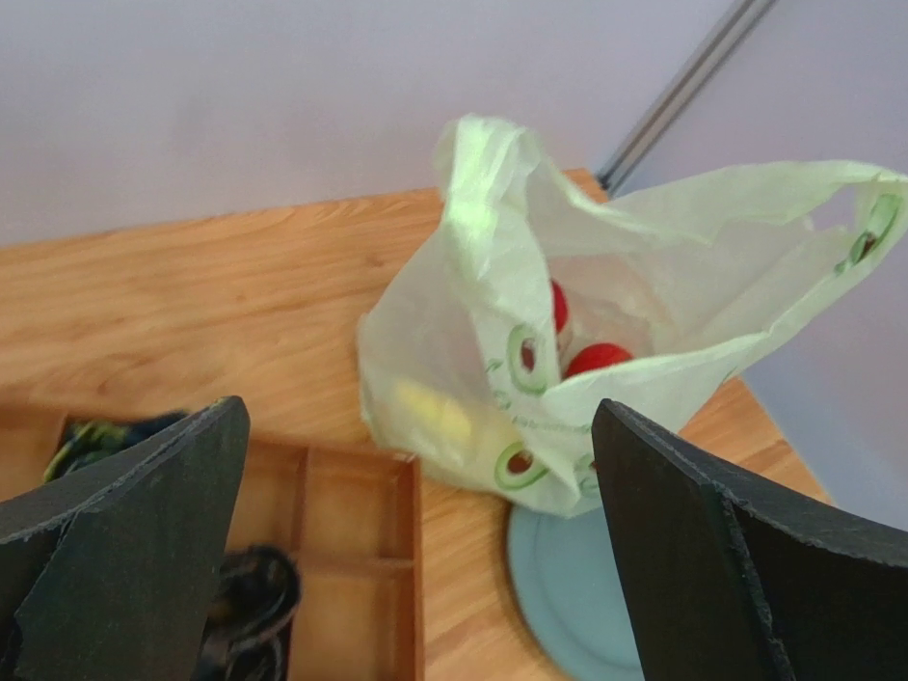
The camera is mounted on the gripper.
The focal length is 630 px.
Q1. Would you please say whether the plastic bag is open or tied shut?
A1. Open at the top

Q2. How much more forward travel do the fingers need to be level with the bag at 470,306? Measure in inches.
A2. Roughly 6.0 in.

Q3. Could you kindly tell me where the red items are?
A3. The red items are inside the pale green plastic bag.

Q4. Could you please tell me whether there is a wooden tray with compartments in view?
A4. Yes, there is a wooden tray with compartments.

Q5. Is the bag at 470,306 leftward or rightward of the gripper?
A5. Should be right.

